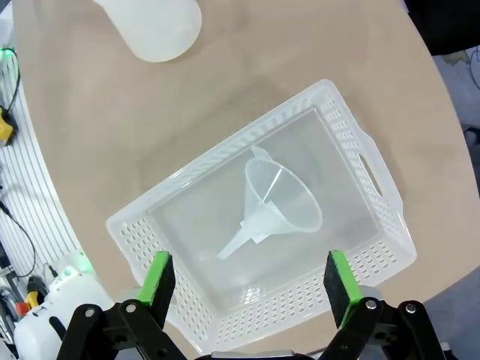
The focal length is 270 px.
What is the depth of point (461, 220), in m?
0.303
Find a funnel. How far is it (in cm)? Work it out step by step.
Location: (280, 204)
Opposite edges: (245, 204), (319, 228)
Apparent size = sqrt((319 - 245)^2 + (228 - 204)^2) = 78 px
True size: about 9.9 cm
Distance from the camera = focal length * true size / apparent size = 270 * 9.9 / 78 = 34.3 cm
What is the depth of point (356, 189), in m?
0.319
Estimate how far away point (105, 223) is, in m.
0.373
